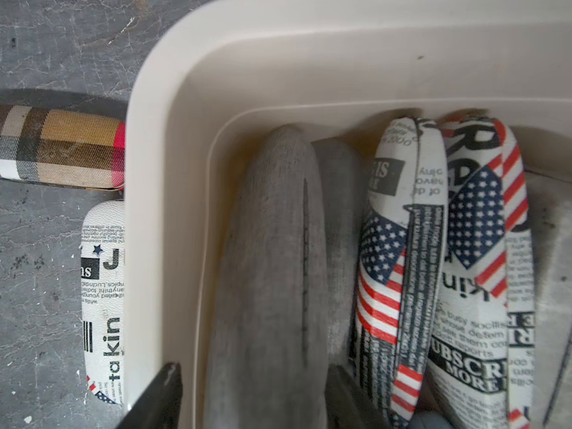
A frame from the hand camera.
Operator: How much distance separates the camera from the grey case located at (270, 267)?
1. 7.3 centimeters
2. 11.9 centimeters
Robot: 2
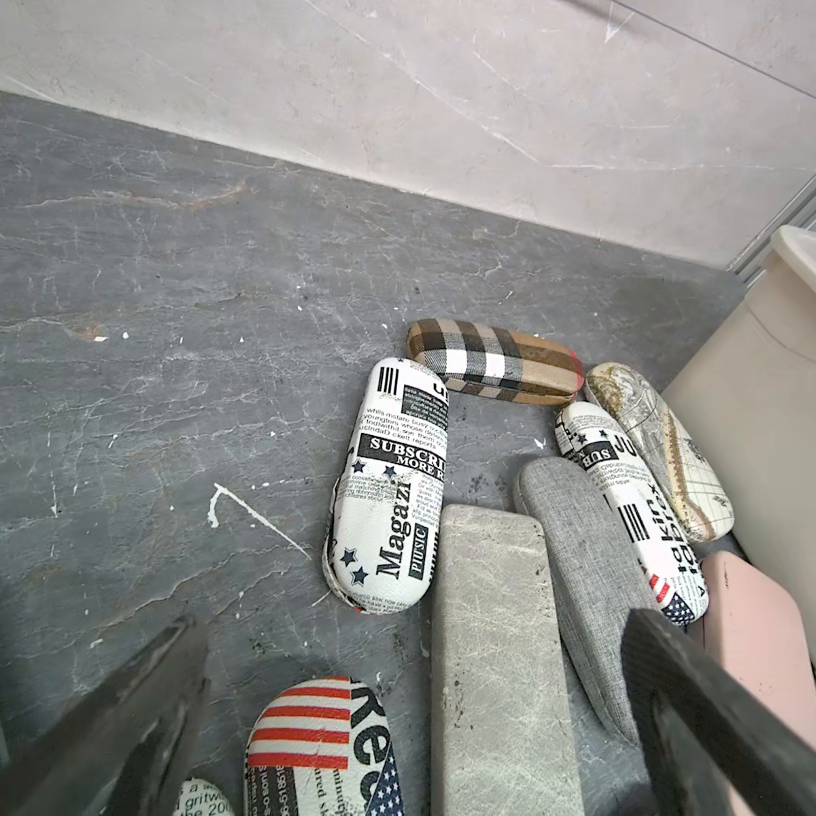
Operator: How much distance separates the camera from the grey fabric case located at (579, 566)?
1. 46.3 centimeters
2. 27.4 centimeters
3. 16.2 centimeters
Robot: 2
